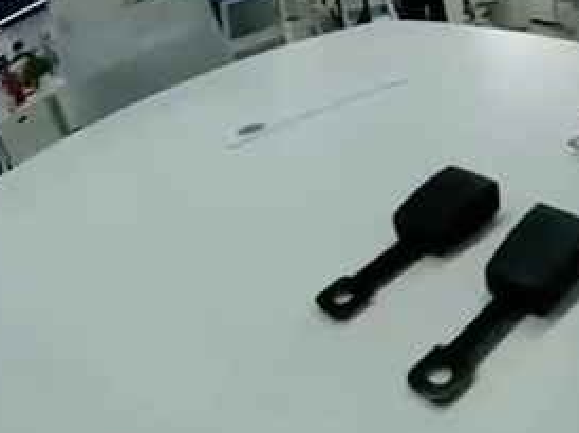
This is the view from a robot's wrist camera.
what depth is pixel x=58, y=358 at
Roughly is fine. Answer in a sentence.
From the lens, pixel x=58, y=358 is about 30 cm away.

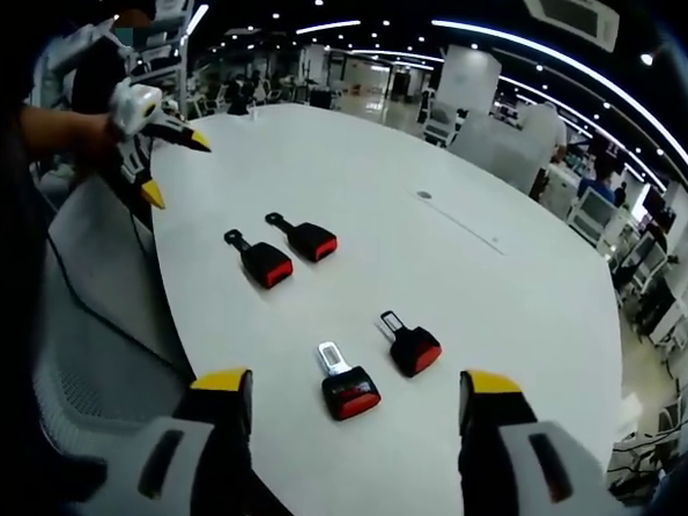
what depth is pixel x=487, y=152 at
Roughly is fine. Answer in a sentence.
From the lens, pixel x=487, y=152 is about 95 cm away.

